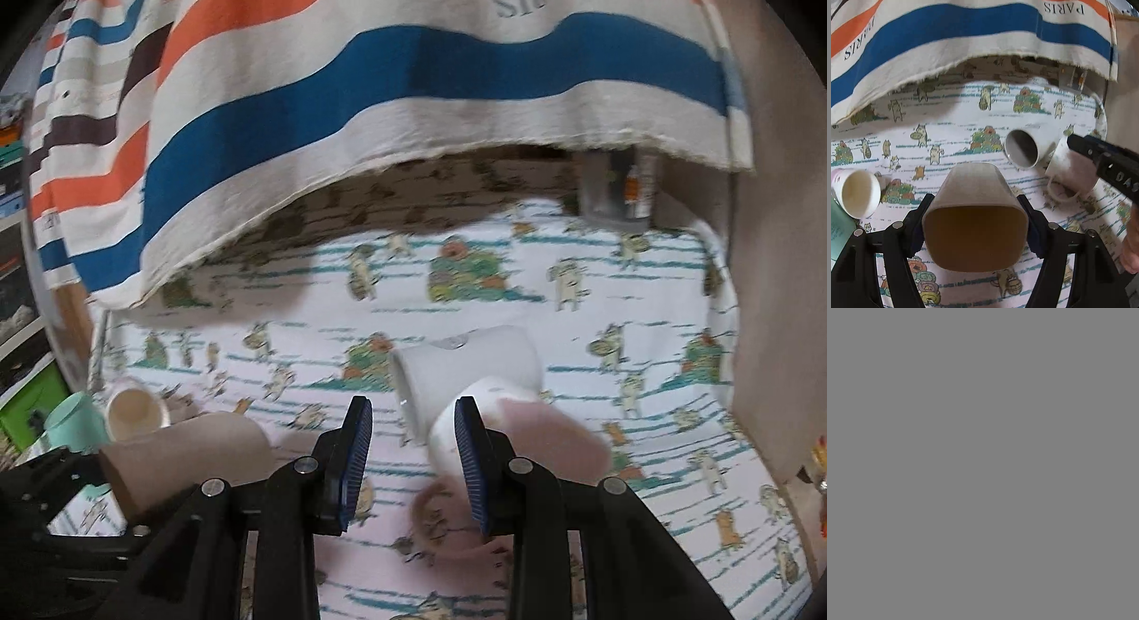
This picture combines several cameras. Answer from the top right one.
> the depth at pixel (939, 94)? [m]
Somewhere near 0.270 metres.
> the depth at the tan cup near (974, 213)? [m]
Somewhere near 0.074 metres.
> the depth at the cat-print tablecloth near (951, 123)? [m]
Somewhere near 0.308 metres.
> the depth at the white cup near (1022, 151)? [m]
Somewhere near 0.325 metres.
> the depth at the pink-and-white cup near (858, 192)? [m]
Somewhere near 0.183 metres.
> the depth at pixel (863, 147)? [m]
Somewhere near 0.271 metres.
